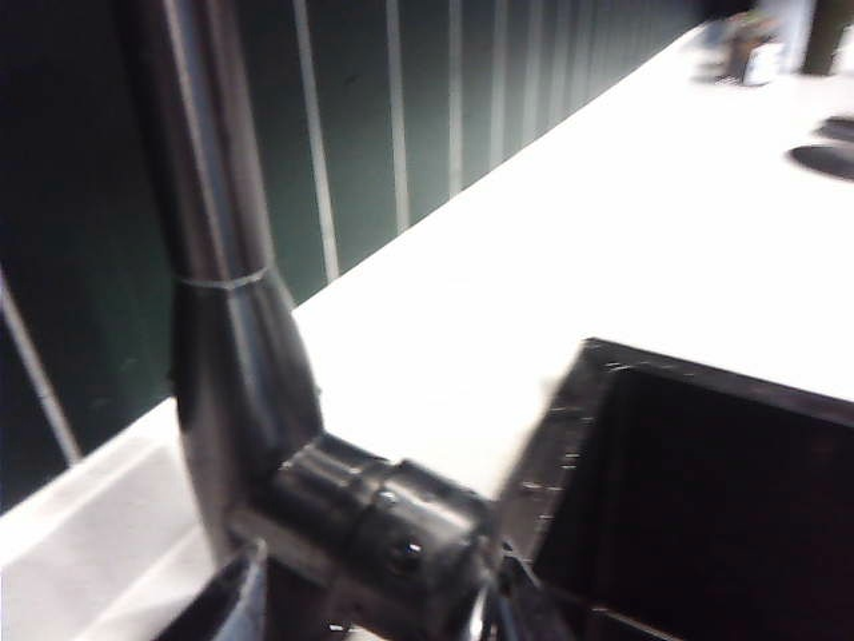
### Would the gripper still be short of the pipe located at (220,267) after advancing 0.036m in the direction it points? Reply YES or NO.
YES

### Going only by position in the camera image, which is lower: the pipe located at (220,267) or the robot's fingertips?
the robot's fingertips

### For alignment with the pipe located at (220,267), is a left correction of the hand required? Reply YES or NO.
YES

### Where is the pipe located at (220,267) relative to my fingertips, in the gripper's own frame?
0.042m left; 0.022m up; 0.064m forward

